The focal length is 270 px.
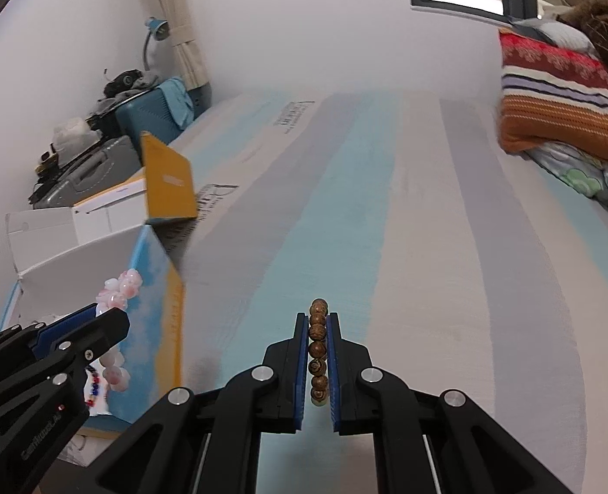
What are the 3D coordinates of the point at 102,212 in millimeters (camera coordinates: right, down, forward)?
(-450, -80, 470)

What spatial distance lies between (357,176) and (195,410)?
51.9 cm

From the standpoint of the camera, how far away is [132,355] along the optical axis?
0.18m

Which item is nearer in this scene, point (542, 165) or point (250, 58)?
point (542, 165)

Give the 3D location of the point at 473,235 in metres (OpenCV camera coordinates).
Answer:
(0.264, -0.020, 0.359)

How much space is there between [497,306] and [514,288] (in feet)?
0.16

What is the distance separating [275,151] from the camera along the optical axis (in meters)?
0.68

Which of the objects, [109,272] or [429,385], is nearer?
[429,385]

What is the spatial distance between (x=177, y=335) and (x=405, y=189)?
45.1 cm

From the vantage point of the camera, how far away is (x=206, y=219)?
485 mm

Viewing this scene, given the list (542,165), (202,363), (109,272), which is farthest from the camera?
(542,165)

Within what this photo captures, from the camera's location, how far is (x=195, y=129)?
91.3 centimetres

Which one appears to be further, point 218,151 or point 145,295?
point 218,151

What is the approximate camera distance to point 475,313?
260 millimetres

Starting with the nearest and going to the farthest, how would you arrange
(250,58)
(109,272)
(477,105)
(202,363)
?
(202,363) < (109,272) < (477,105) < (250,58)

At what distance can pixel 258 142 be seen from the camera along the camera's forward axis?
746 millimetres

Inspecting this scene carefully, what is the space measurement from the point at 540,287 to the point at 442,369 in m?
0.21

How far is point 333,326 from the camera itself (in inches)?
4.24

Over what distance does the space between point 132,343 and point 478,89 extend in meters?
1.23

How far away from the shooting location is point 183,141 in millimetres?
854

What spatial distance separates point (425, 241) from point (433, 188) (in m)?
0.17

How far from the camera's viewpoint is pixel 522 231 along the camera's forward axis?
0.35 m

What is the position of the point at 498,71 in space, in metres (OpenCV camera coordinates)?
(0.744, -0.705, 0.667)
